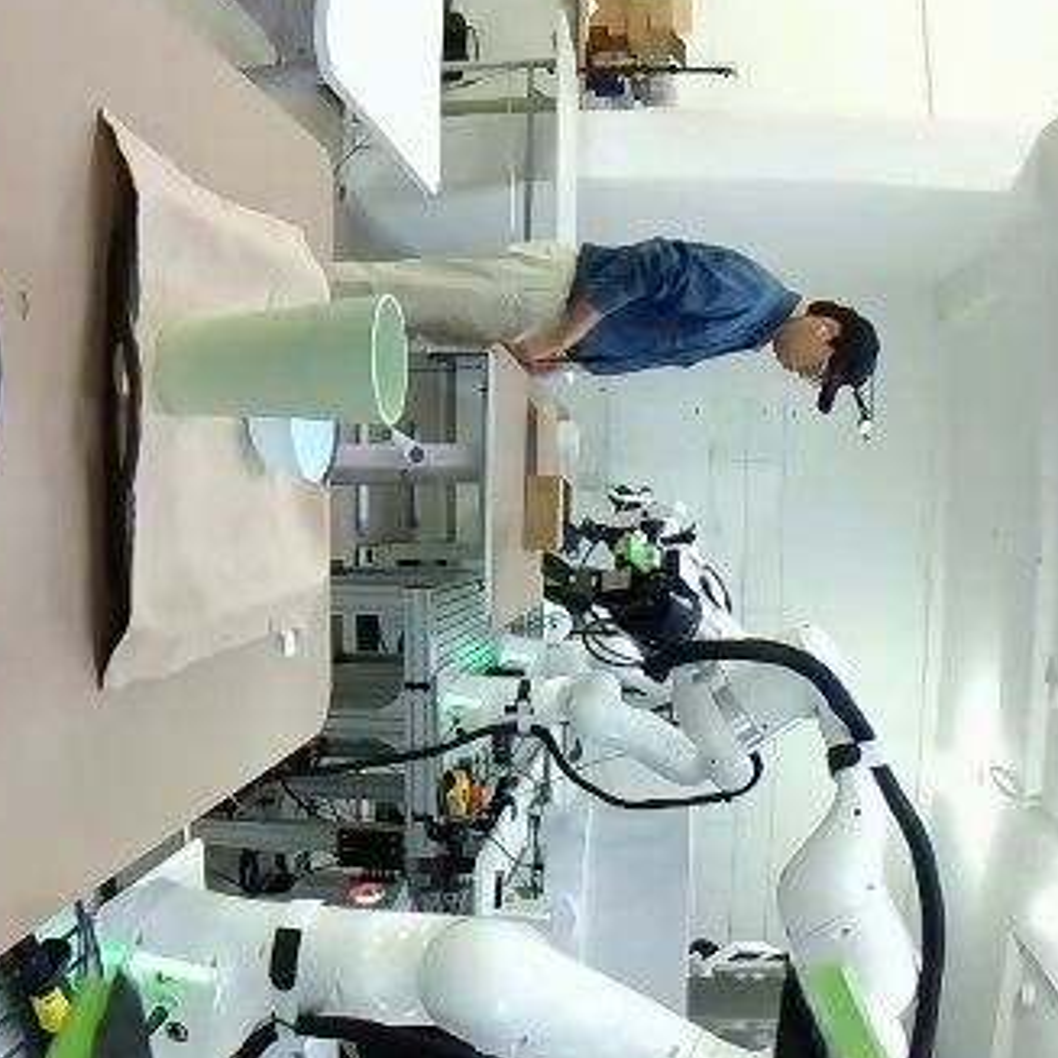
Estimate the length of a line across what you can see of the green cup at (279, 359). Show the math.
Real span ≈ 6.8 cm
Opposite edges: (279, 312), (279, 415)
Apparent span = 415 - 312 = 103 px
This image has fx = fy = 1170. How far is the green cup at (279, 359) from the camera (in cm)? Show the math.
Depth = focal length × real span / apparent span = 1170 × 6.8 / 103 = 77.2 cm
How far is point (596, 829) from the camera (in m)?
2.590
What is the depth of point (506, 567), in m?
2.482
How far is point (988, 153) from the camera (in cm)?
353.6
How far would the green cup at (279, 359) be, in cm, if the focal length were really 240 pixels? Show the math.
Depth = focal length × real span / apparent span = 240 × 6.8 / 103 = 15.8 cm
